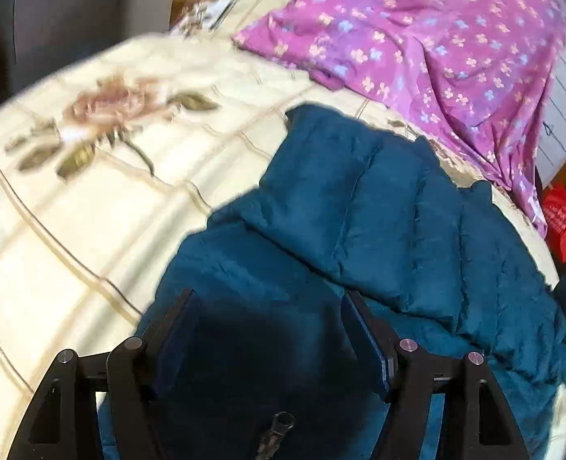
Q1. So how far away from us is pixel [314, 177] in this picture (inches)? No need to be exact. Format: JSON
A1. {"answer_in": 7}

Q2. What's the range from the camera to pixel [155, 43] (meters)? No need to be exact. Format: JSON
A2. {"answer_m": 0.38}

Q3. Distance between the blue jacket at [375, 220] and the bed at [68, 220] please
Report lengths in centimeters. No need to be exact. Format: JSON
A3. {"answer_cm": 24}

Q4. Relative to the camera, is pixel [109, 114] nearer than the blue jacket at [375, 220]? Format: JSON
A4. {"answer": false}

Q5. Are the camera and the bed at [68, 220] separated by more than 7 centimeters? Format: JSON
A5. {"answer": true}

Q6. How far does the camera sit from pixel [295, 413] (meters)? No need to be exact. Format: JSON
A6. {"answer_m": 0.10}

